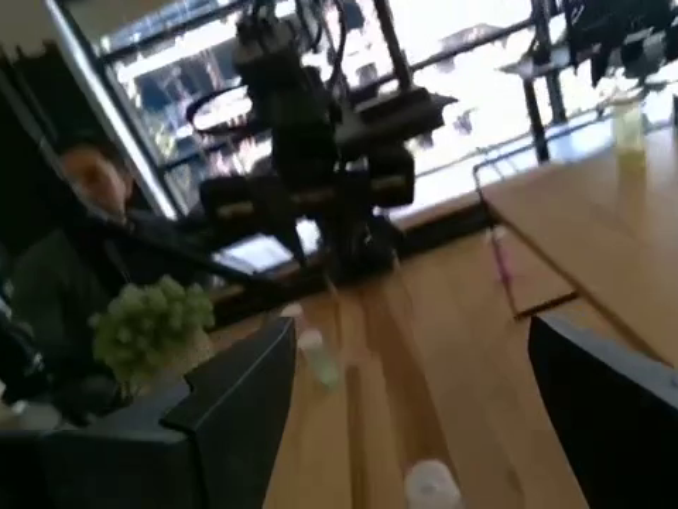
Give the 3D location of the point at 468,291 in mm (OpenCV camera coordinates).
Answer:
(165, 48, 570)

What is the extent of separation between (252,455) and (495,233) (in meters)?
0.652

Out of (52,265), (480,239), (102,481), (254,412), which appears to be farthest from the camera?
(52,265)

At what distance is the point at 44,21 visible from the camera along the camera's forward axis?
2.673 metres

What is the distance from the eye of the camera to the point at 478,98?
135.02 inches

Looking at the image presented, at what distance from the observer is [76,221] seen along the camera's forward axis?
0.682m

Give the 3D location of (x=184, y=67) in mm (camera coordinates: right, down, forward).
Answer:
(-1025, -1250, 3150)

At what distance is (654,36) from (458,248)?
220.0cm

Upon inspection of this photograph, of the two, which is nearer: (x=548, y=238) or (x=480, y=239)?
(x=548, y=238)

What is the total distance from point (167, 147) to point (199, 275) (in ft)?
9.640

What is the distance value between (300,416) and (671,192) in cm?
39.8

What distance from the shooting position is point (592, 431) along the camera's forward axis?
0.077m

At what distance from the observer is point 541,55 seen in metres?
2.357

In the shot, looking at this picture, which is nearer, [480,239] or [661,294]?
[661,294]

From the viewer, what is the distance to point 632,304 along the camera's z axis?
0.765ft

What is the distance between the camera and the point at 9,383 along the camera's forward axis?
0.799 metres

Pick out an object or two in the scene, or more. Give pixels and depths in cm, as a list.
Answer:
- person (78, 233): 69.1 cm

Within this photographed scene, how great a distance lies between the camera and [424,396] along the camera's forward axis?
442 mm
